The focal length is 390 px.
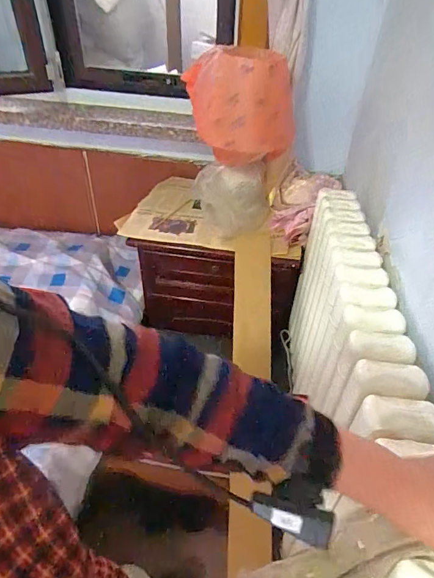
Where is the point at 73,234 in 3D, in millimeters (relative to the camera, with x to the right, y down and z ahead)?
(-534, -203, 1498)

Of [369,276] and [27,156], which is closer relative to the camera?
[369,276]

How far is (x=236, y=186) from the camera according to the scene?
118.7 centimetres

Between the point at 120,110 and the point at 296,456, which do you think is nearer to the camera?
the point at 296,456

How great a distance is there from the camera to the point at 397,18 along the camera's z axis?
1.217 metres

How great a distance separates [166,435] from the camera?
301 mm

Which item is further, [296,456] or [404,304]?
[404,304]

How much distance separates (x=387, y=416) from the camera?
437 millimetres

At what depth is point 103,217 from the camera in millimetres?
1819

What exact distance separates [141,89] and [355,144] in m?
0.774

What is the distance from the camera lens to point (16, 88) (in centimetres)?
118.7

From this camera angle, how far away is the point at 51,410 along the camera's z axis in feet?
0.761

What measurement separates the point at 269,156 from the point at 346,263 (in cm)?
53.1

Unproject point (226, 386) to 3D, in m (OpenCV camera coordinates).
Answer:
(0.009, 0.080, 0.312)

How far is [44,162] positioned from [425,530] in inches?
67.18

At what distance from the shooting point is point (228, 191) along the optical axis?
119.7cm

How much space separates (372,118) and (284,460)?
1467 mm

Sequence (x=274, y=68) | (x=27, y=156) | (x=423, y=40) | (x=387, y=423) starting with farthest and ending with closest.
(x=27, y=156) → (x=423, y=40) → (x=274, y=68) → (x=387, y=423)

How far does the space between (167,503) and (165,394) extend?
100.0 centimetres

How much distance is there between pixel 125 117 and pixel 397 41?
0.923 metres

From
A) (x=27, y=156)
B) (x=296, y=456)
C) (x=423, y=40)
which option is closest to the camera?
(x=296, y=456)

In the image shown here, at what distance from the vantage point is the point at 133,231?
107.4 cm

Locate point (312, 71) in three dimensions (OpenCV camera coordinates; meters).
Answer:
(0.341, -0.766, 1.372)
